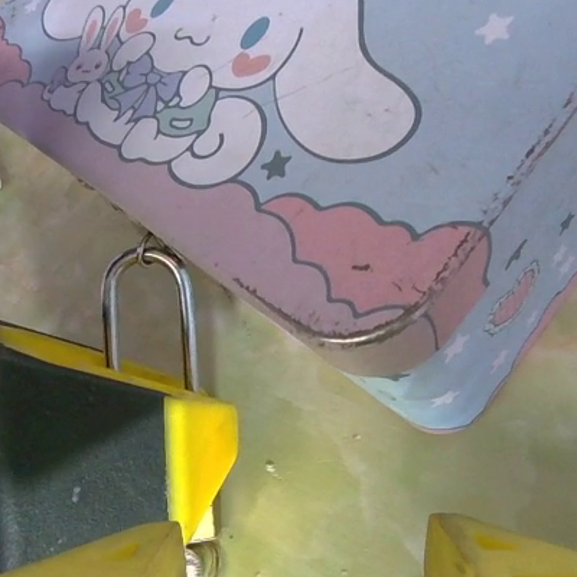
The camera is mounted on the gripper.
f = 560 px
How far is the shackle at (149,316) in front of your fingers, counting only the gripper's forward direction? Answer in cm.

About 11.4 cm.

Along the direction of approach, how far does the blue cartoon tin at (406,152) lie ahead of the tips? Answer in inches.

About 0.9 in.

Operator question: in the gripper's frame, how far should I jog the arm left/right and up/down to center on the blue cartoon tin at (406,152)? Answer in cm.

Right 1.6 cm, up 6.0 cm.

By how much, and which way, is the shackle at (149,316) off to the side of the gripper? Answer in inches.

Left 2.1 in.

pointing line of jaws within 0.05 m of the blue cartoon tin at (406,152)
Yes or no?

No.

